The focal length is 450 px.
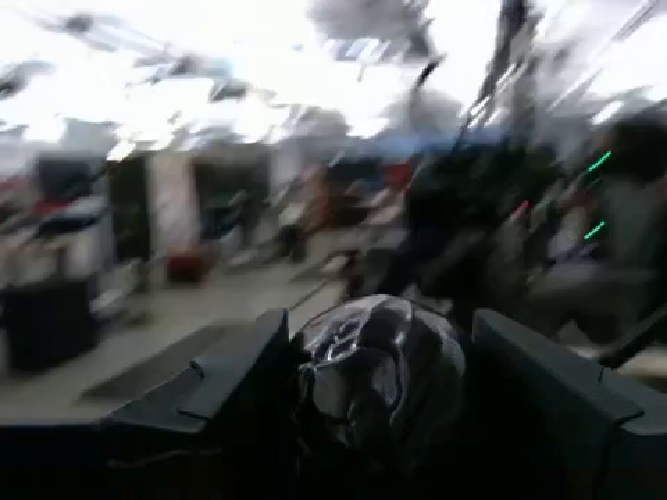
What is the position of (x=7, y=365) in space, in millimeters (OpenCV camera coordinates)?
(-2121, 756, 2959)

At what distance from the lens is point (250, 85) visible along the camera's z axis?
192.55 inches

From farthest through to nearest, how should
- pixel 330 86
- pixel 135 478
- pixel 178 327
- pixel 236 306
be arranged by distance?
pixel 330 86
pixel 236 306
pixel 178 327
pixel 135 478

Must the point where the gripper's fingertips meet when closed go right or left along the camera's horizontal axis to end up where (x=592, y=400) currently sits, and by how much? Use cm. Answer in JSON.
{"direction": "right", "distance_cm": 2.3}

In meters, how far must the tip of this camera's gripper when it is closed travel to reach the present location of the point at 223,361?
0.046

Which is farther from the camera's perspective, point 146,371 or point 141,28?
point 141,28

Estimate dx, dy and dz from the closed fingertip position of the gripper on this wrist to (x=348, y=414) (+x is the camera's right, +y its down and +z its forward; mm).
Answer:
(-11, 9, -31)

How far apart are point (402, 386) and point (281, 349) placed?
0.025m

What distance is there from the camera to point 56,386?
273.9cm

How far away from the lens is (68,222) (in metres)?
3.930

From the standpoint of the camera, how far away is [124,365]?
2.988 m

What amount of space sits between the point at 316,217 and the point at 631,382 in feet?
17.115

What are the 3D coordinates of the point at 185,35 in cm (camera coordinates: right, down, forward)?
(-149.4, -217.0, 458.3)

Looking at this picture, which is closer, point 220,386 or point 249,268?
point 220,386

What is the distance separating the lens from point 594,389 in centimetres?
6.5

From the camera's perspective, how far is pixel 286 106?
4.962m

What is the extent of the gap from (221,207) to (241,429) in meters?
5.287

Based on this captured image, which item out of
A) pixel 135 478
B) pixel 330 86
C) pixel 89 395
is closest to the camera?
pixel 135 478

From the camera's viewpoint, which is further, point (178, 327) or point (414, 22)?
point (414, 22)

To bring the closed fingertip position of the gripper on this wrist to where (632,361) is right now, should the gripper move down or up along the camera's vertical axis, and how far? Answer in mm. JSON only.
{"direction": "down", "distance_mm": 159}

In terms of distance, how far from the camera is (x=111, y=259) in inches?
166.05

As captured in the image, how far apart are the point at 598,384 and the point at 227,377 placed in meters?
0.057

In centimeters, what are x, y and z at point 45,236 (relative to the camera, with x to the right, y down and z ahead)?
(-227.5, -10.4, 359.5)

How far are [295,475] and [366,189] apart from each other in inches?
202.32

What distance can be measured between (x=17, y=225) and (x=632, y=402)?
425.8 centimetres

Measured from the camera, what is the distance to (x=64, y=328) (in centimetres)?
311.1

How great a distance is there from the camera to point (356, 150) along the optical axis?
509.0 cm
